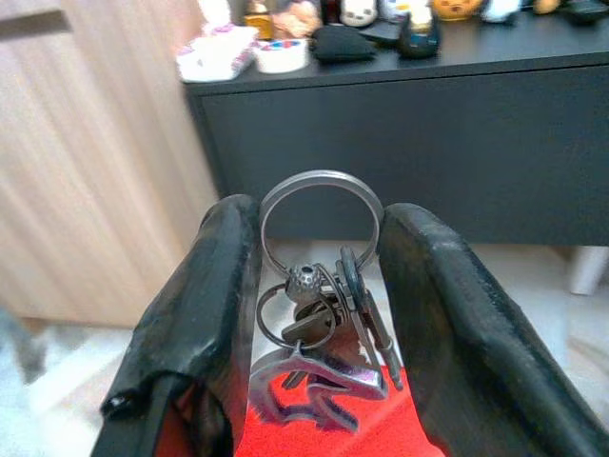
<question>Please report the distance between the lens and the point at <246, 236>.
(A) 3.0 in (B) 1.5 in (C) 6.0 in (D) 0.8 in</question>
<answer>A</answer>
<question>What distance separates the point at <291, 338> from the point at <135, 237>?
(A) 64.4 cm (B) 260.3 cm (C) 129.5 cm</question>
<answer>A</answer>
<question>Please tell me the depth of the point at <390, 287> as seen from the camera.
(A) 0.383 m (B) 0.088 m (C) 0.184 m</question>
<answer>B</answer>
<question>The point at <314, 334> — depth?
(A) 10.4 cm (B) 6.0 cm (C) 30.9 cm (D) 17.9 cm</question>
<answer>A</answer>
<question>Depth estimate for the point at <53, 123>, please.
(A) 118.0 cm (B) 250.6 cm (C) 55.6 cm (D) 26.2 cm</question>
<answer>C</answer>
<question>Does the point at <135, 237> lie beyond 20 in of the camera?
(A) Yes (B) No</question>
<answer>A</answer>
